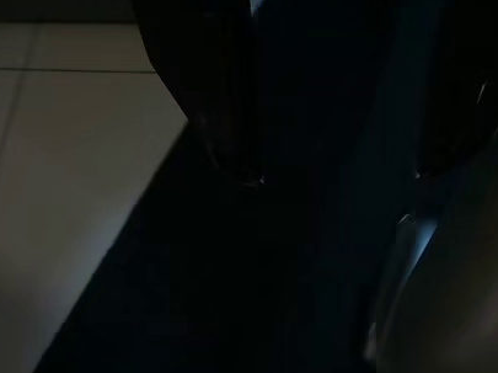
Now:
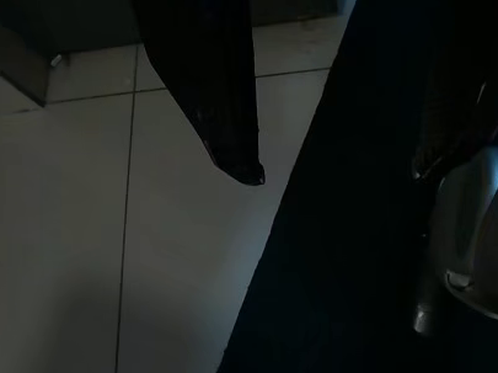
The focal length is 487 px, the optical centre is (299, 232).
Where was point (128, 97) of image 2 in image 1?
[16, 74]
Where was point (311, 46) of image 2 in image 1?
hidden
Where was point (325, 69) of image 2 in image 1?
hidden
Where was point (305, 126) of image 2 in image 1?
[181, 124]
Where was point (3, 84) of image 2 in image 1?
out of view
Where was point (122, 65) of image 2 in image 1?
[19, 42]
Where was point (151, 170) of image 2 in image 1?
[25, 146]
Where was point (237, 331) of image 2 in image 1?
[70, 313]
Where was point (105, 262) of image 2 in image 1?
out of view
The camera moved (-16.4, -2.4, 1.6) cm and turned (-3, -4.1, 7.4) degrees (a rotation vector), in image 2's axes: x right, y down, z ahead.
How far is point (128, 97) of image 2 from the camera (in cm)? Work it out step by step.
Same point in image 1: (16, 74)
Lens distortion: small
Without the rotation = (16, 74) rotated by (3, 4.1, -7.4) degrees = (38, 87)
Parallax in x = 38 - 128 = -90 px
Pixels from centre = 38 - 299 = -261 px
Depth = (focal length · move right - pixels from centre · move ahead) / parallax = (487 · (-16.4) - (-261) · 1.6) / (-90) = (-7986.8 - (-417.6)) / (-90) = -7569.2 / (-90) = 84.1 cm
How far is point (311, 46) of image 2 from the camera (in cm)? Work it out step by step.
Same point in image 1: hidden, so can't triangulate
Depth ≈ 79.9 cm
